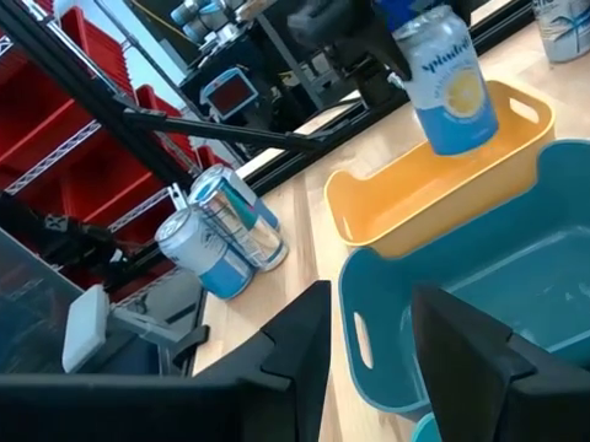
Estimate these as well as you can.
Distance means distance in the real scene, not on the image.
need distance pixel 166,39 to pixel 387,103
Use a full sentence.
distance from pixel 166,39 to pixel 387,103 is roughly 3327 millimetres
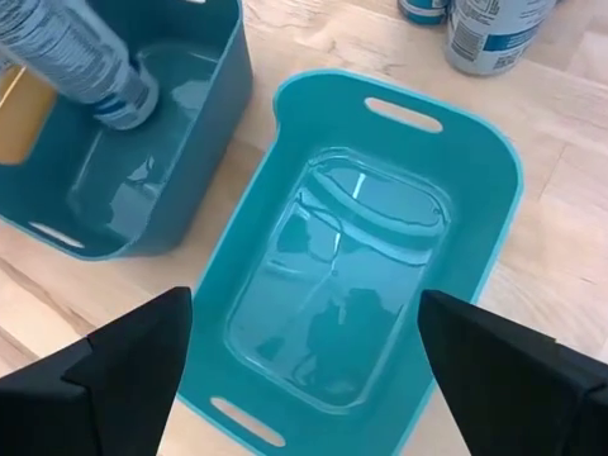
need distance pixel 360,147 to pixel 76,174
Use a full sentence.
distance from pixel 360,147 to pixel 76,174 is roughly 239 millimetres
